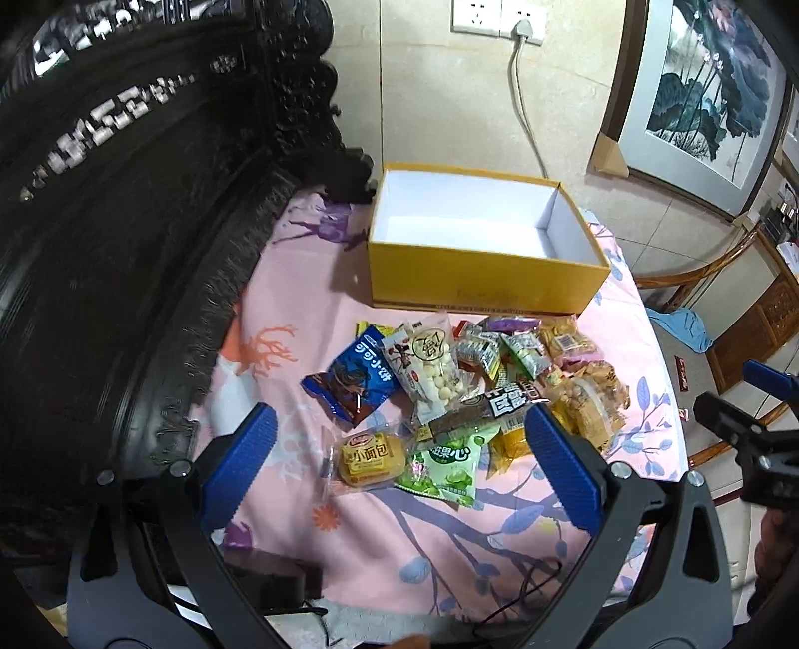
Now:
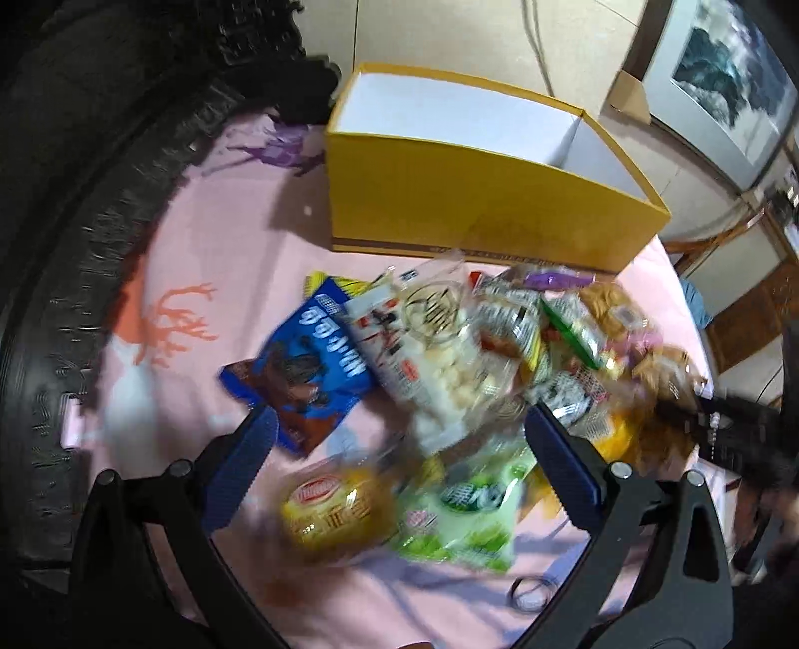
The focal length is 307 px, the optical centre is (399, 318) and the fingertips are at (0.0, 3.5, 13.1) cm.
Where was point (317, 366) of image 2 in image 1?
[364, 376]
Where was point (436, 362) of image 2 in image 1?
[429, 373]
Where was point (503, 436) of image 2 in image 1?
[470, 418]
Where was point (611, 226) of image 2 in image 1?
[564, 285]
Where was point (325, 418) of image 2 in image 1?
[367, 405]
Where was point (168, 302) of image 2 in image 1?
[264, 336]
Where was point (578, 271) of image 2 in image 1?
[532, 317]
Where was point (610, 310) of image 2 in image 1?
[555, 338]
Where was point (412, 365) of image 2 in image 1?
[415, 374]
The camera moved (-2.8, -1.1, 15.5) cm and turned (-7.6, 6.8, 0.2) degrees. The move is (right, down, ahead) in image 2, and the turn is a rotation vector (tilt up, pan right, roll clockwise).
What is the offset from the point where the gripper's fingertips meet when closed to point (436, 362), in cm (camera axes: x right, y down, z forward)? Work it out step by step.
In image 1: (429, 373)
Lens distortion: small
Without the rotation = (429, 373) rotated by (7.6, -6.8, -0.2) degrees = (392, 331)
Shift in x = 392 - 436 = -44 px
Pixels from centre = 392 - 399 = -7 px
Depth = (focal length · move right - pixels from centre · move ahead) / shift = (307 · (-2.8) - (-7) · 15.5) / (-44) = (-859.6 - (-108.5)) / (-44) = -751.1 / (-44) = 17.1 cm
Right of the camera = (x - centre x) · depth / focal length = (436 - 399) · 17.1 / 307 = 2.1 cm
Down from the camera = (y - centre y) · depth / focal length = (362 - 318) · 17.1 / 307 = 2.5 cm
From the fingertips = (right, down, depth) - fingertips = (2.1, 2.5, 17.1) - (0.0, 3.5, 13.1) = (2.1, -1.0, 4.0) cm
Is that point where the fingertips would close? no
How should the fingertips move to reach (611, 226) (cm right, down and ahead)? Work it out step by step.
In image 1: (564, 285)
Lens distortion: too large to triangulate
Depth by eye ≈ 22.7 cm
Right of the camera ≈ 19.8 cm
Down from the camera ≈ -8.5 cm
From the fingertips = (right, down, depth) - fingertips = (19.8, -8.5, 22.7) - (0.0, 3.5, 13.1) = (19.8, -12.0, 9.6) cm
Is that point where the fingertips would close? no
